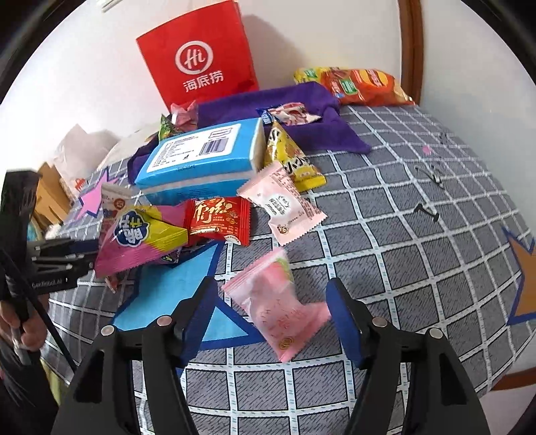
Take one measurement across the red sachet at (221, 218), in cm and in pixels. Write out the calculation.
Actual size: about 4.2 cm
Edges: (218, 239), (225, 197)
Size in pixels = sqrt((225 - 218)^2 + (239 - 197)^2) = 43 px
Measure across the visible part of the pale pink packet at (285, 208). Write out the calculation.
Actual size: about 7.4 cm
Edges: (257, 174), (306, 233)
Size in pixels = sqrt((306 - 257)^2 + (233 - 174)^2) = 77 px
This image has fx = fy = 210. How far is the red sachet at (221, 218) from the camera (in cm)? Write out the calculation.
Depth = focal length * actual size / size in pixels = 210 * 4.2 / 43 = 20.5 cm
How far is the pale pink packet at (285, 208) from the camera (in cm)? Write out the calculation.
Depth = focal length * actual size / size in pixels = 210 * 7.4 / 77 = 20.2 cm
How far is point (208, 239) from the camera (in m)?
0.20
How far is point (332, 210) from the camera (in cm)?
19.7
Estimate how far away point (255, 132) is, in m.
0.20
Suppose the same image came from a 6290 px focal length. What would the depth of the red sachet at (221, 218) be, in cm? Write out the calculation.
Depth = focal length * actual size / size in pixels = 6290 * 4.2 / 43 = 614.4 cm
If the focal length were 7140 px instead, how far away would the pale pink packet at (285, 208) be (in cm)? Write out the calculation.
Depth = focal length * actual size / size in pixels = 7140 * 7.4 / 77 = 686.2 cm
